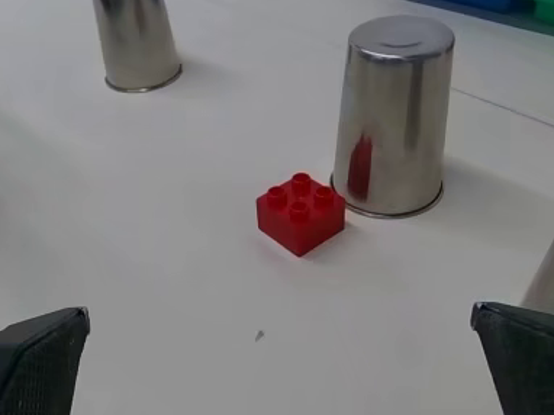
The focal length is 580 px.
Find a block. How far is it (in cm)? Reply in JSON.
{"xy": [300, 212], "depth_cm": 26.7}
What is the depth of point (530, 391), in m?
0.085
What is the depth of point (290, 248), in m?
0.280
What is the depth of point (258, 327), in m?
0.249
